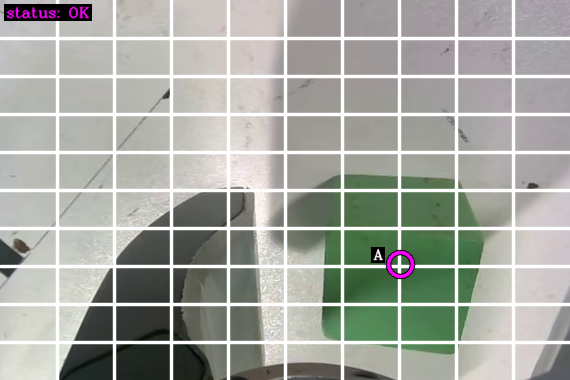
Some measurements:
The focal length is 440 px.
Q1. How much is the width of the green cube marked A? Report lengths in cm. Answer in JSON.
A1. {"value_cm": 3.8}

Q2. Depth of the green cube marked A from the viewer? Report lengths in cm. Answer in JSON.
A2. {"value_cm": 11.1}

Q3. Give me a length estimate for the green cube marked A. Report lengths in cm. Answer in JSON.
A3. {"value_cm": 5.4}

